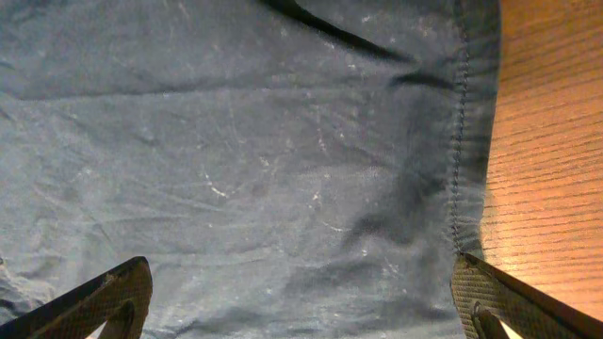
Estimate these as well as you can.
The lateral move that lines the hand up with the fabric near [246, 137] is 2.9 cm to the left.
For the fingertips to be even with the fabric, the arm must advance 8.7 cm.
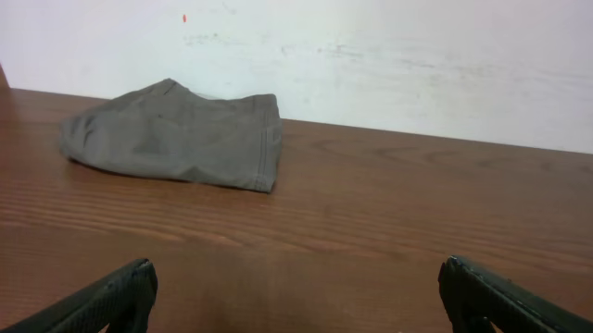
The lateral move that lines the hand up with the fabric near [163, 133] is 19.4 cm to the left.
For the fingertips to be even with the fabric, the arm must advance 33.6 cm.
